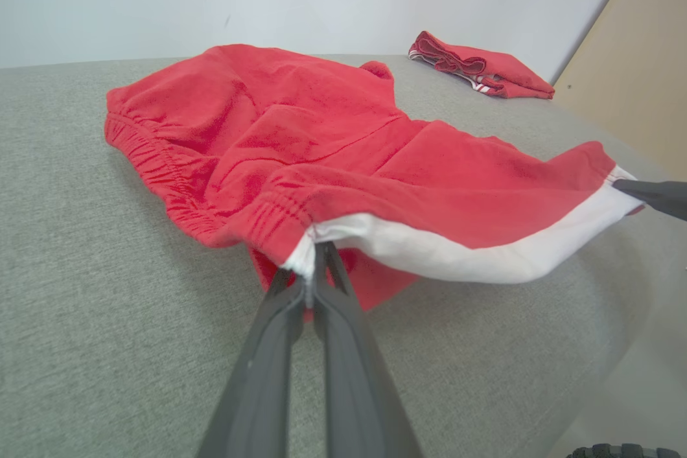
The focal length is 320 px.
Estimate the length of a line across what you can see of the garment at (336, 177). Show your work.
Physical span ~ 33.0 cm
Edges: (105, 130), (600, 232)
Span in the image = sqrt((600 - 105)**2 + (232 - 130)**2) = 505 px
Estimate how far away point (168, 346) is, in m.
0.14
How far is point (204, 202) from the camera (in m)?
0.18
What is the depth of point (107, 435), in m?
0.12
